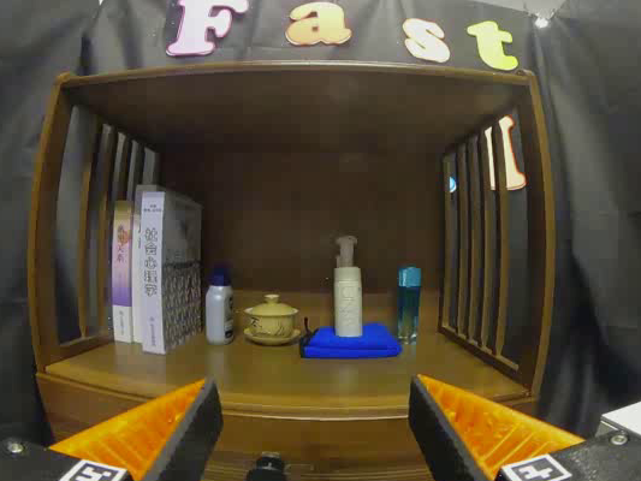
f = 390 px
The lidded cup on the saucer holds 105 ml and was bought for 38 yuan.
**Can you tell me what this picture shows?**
It shows an open wooden cabinet holding books, bottles, a lidded cup on a saucer and a blue cloth, with colorful letters on a dark backdrop above and a gripper's orange fingers in front.

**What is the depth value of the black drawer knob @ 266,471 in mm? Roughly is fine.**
303

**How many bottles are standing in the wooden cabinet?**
There are three bottles in the cabinet.

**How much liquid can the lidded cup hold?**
The lidded cup can hold 105 ml.

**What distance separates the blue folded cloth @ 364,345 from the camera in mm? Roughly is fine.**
522

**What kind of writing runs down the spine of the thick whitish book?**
Vertical Chinese characters

